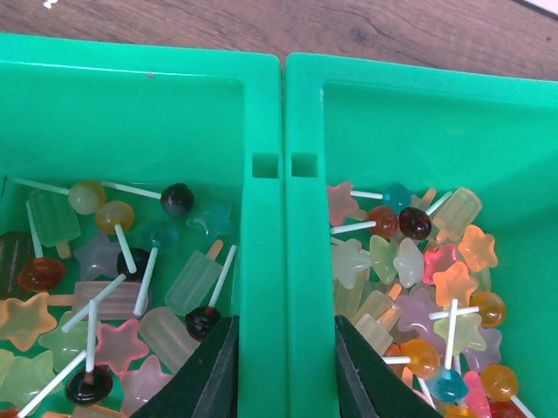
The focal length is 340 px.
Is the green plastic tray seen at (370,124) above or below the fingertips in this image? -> above
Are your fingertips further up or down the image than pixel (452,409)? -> up
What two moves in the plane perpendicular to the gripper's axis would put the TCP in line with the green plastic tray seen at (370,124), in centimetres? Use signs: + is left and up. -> -3.2, 4.8
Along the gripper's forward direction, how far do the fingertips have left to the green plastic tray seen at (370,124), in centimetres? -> 5.5
